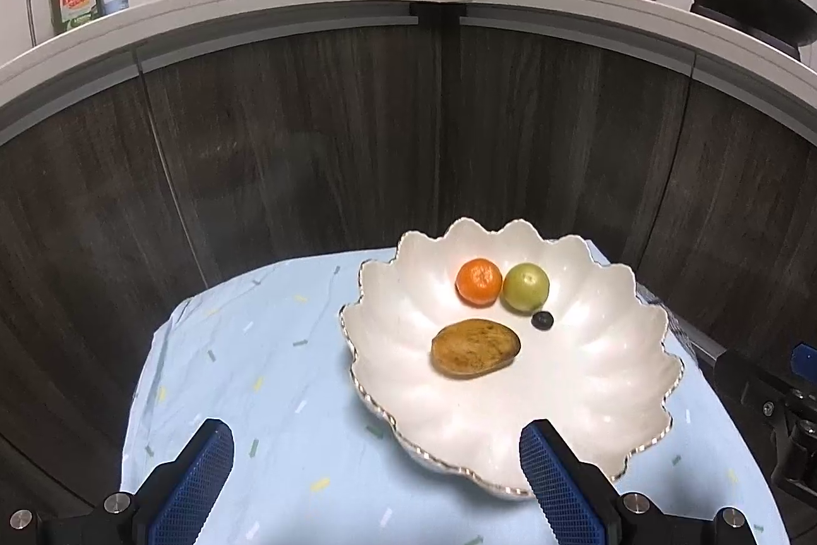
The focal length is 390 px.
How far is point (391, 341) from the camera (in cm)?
34.2
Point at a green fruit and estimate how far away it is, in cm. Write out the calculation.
Pixel: (524, 287)
Edges: (517, 313), (534, 263)
Span in pixels = sqrt((534 - 517)^2 + (313 - 263)^2) = 53 px
Real span: about 5.1 cm
Distance = focal length * real span / span in pixels = 390 * 5.1 / 53 = 37.5 cm
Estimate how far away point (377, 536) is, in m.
0.239
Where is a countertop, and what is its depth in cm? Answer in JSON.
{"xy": [280, 1], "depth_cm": 31.6}
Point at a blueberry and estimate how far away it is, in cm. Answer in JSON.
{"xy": [542, 320], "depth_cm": 35.4}
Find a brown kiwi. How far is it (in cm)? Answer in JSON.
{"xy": [474, 356], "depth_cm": 30.5}
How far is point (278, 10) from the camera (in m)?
0.332
